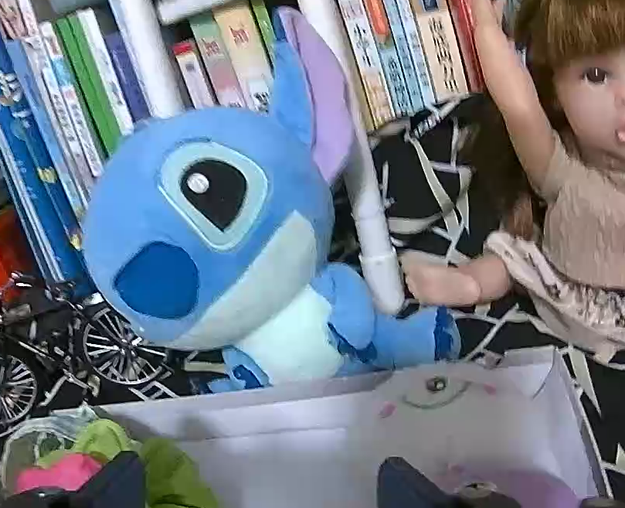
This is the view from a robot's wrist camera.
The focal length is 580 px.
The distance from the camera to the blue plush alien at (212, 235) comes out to 0.26m.
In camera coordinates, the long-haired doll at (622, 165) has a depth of 0.26m.
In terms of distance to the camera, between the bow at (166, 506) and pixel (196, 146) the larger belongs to pixel (196, 146).
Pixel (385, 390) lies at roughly 0.27m from the camera.
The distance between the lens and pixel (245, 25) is 0.37m.
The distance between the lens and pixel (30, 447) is 0.24m.
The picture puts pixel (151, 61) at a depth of 0.35m.
